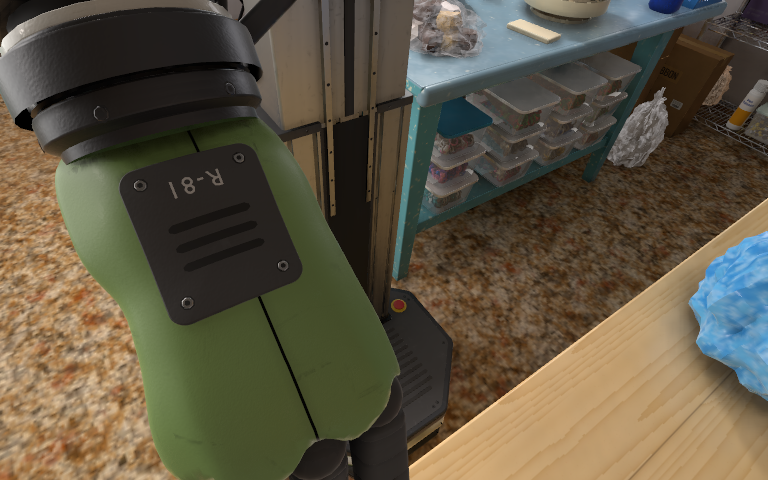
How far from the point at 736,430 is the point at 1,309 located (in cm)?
201.0

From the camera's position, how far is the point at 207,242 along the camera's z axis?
10.6cm

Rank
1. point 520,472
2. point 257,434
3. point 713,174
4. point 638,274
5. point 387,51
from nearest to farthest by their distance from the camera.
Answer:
point 257,434 < point 520,472 < point 387,51 < point 638,274 < point 713,174

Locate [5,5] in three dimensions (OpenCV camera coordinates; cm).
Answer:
(-8.5, -5.2, 9.5)

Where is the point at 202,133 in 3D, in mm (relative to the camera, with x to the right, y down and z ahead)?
(-49, -28, 114)

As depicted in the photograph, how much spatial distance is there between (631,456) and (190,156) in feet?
1.724

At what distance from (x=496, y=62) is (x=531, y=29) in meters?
0.245

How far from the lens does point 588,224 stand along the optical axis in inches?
77.47

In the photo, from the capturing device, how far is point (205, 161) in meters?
0.109

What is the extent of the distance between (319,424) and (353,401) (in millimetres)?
10

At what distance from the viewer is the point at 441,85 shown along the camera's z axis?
1022mm

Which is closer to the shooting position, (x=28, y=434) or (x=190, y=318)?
(x=190, y=318)

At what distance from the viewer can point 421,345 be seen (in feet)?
3.967

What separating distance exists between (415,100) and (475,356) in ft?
2.880

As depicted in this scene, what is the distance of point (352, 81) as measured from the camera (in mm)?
657

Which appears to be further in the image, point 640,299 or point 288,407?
point 640,299

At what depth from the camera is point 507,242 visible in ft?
6.095

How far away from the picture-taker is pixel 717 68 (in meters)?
2.241

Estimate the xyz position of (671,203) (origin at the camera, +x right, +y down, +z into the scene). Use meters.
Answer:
(1.426, -0.181, 2.109)

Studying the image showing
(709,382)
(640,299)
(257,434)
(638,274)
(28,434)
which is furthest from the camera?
(638,274)

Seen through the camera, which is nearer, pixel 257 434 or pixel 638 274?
pixel 257 434

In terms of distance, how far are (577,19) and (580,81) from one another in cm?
29.1

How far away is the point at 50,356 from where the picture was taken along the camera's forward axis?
1383 millimetres
